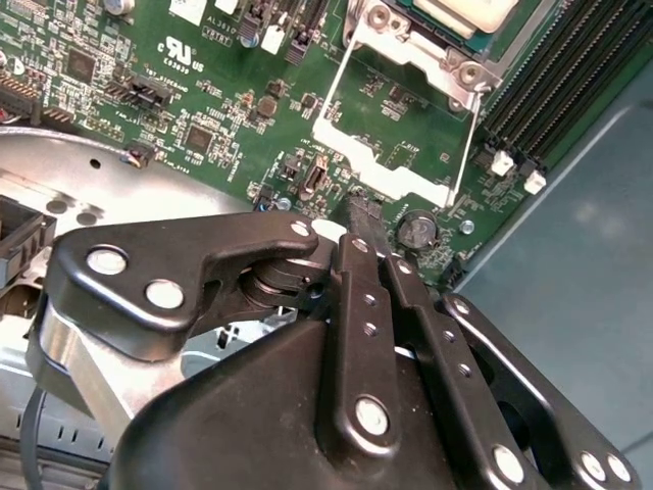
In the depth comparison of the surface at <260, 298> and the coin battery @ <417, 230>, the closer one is the surface at <260, 298>.
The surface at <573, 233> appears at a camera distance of seven inches.
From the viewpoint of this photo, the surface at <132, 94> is seven inches away.
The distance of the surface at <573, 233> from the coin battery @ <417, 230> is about three inches.
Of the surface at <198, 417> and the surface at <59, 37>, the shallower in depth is the surface at <198, 417>.
